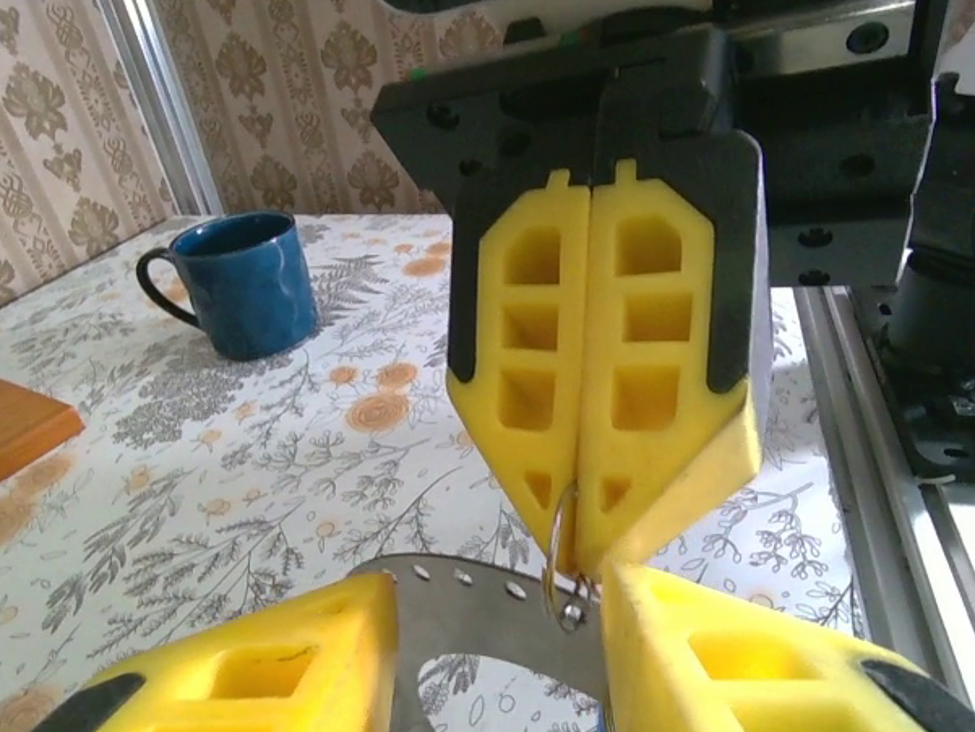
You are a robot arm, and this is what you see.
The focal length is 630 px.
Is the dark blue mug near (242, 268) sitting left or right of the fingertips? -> The answer is left.
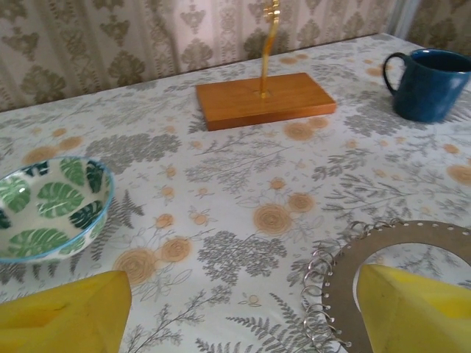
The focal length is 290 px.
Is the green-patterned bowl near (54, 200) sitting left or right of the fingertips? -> The answer is left.
